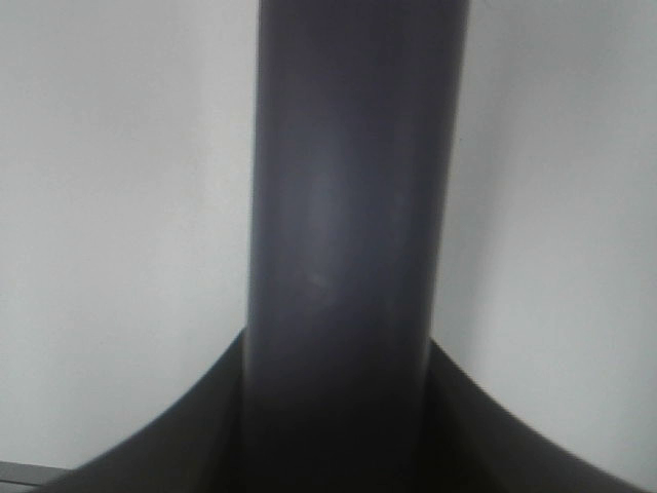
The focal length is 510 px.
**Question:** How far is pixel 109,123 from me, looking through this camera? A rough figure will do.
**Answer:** around 10in

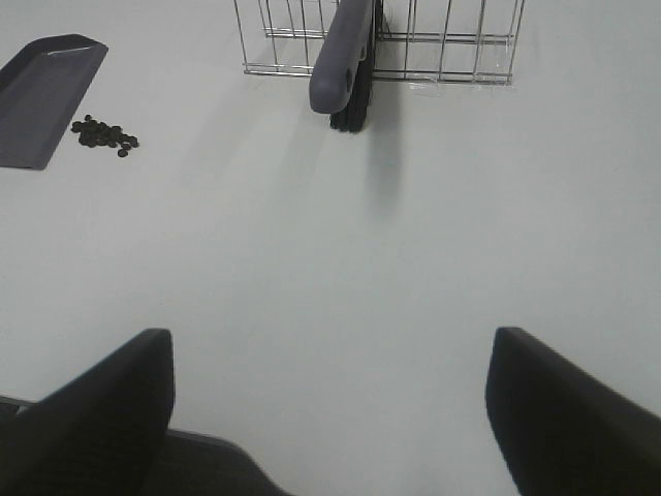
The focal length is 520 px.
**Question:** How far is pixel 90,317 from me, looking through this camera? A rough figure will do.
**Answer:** around 16in

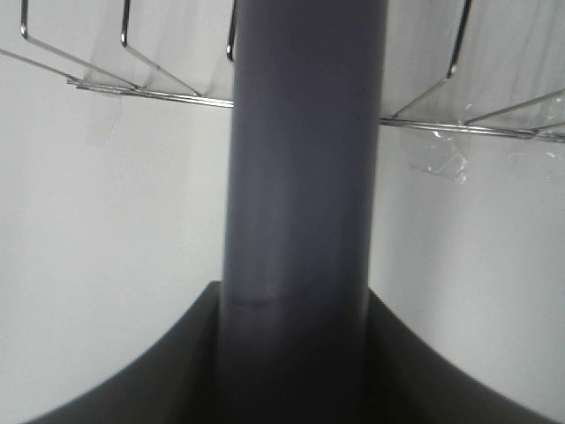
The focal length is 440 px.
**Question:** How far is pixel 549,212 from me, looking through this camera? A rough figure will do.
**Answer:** around 10in

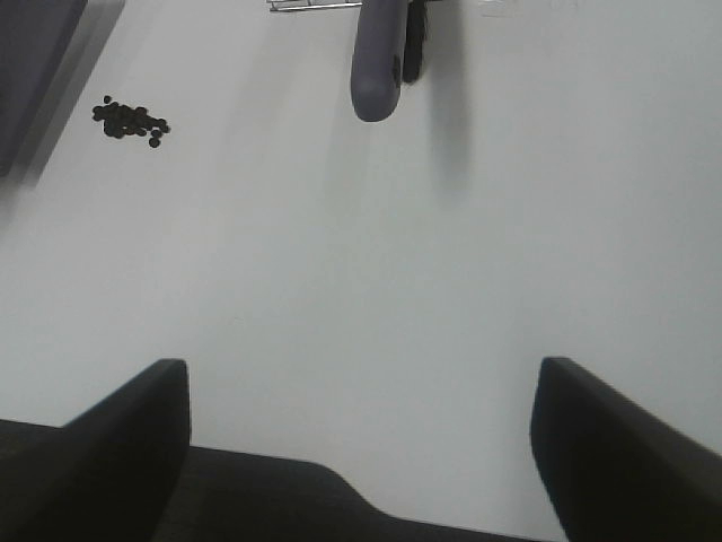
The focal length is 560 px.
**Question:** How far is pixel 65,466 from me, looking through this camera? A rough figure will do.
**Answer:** around 3in

